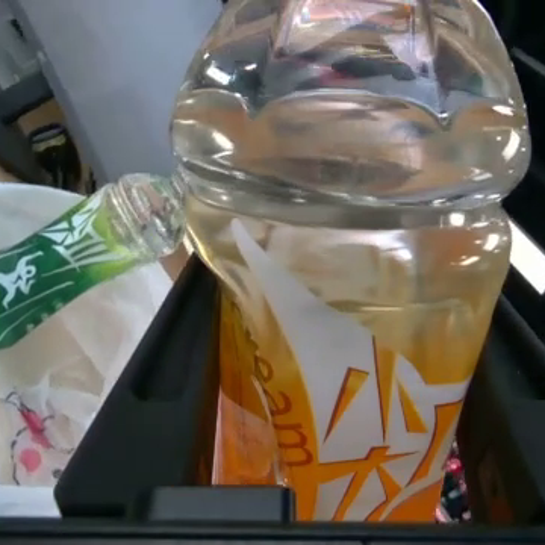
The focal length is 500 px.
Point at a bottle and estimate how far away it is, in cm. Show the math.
Pixel: (8, 288)
Opposite edges: (41, 230), (77, 297)
Size in pixels = √((77 - 41)² + (297 - 230)²) = 76 px
Actual size ≈ 5.5 cm
Distance = focal length × actual size / size in pixels = 500 × 5.5 / 76 = 36.2 cm
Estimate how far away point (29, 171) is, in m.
0.713
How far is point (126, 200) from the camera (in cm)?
36.3
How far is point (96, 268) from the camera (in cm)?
36.7
